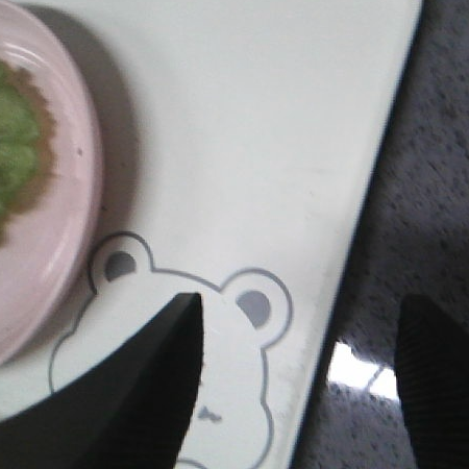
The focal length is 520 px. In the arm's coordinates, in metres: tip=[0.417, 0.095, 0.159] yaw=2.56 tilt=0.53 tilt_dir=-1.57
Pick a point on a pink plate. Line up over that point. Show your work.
Pink plate: pixel (24, 276)
Going straight down, the gripper lands at: (367, 296)
Offset right in the image ≈ -0.169 m
Offset up in the image ≈ 0.001 m
Image right, in the arm's axes = (cos(yaw), sin(yaw)) = (cos(2.56), sin(2.56)) = (-0.836, 0.549)
Image up, in the arm's axes = (-sin(yaw), cos(yaw)) = (-0.549, -0.836)
Move = offset right × image right + offset up × image up = -0.169 × (-0.836, 0.549) + 0.001 × (-0.549, -0.836) = (0.141, -0.094) m
Goal = tip + move = (0.417, 0.095) + (0.141, -0.094) = (0.558, 0.001) m
Distance to move = √(0.141² + (-0.094)²) = 0.169 m
Already lined up (within 0.02 m)? 0.169 ≥ 0.02, so no
